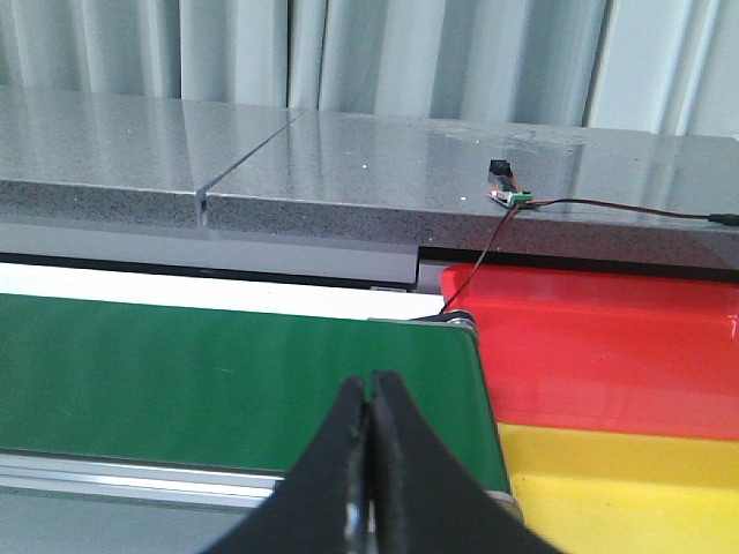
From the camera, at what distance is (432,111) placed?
3.885 ft

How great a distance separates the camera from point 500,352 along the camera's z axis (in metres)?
0.50

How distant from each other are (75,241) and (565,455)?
0.52 meters

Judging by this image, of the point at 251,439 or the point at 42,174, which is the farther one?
the point at 42,174

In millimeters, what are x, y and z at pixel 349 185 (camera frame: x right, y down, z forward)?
(-18, -86, 625)

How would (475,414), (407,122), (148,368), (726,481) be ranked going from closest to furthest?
(475,414) < (148,368) < (726,481) < (407,122)

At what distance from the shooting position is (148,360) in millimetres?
341

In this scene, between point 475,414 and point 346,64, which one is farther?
point 346,64

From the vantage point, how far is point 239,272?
615 mm

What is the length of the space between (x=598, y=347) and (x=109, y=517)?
1.360 feet

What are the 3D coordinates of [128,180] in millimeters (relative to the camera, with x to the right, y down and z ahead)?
(-245, -86, 592)

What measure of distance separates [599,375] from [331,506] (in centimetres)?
45.8

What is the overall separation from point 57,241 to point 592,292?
561 mm

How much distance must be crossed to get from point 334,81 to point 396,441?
113.0 cm

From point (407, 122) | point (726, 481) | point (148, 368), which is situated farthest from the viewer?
point (407, 122)

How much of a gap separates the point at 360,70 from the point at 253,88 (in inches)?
8.71

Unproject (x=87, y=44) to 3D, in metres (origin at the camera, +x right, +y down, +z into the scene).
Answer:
(-0.566, -0.445, 1.166)

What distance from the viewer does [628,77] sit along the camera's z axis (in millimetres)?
1099

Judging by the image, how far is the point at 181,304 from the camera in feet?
1.83

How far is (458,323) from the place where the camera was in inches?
15.90

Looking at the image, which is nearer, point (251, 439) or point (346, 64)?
point (251, 439)

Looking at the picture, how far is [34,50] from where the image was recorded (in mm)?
1184

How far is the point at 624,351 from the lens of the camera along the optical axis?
51.4 centimetres
